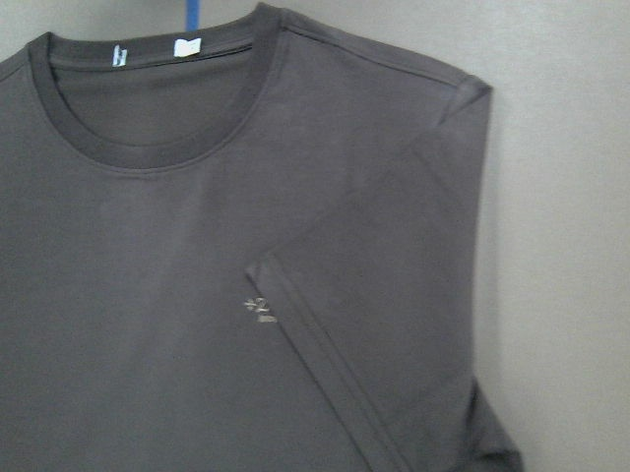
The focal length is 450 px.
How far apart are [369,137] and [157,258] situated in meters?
0.169

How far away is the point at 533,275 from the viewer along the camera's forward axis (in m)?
0.280

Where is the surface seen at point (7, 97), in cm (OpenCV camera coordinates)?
(-23.8, -10.5, 34.9)

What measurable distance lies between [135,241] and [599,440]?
0.323m

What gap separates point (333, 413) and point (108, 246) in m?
0.195

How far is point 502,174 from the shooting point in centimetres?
28.7

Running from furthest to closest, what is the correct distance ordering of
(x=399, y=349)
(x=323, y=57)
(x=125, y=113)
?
(x=125, y=113) → (x=323, y=57) → (x=399, y=349)

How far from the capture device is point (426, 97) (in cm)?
29.5

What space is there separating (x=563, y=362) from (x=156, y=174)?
0.963 ft

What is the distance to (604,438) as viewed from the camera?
0.266 m

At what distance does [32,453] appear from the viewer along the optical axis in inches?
12.75

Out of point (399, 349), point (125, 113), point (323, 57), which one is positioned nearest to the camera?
point (399, 349)

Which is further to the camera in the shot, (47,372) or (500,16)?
(47,372)

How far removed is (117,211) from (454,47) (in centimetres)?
25.8

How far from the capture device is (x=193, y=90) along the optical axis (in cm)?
32.5

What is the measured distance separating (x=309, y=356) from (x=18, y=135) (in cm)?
27.6

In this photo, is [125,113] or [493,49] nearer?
[493,49]

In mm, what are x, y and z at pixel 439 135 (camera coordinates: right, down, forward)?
(79, -64, 291)

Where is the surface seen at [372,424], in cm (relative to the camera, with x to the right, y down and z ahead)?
(3.5, 11.9, 28.5)

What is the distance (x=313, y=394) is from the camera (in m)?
0.295

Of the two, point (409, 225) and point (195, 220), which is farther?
point (195, 220)

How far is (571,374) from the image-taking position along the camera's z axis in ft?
0.893

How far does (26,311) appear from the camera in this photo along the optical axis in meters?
0.332
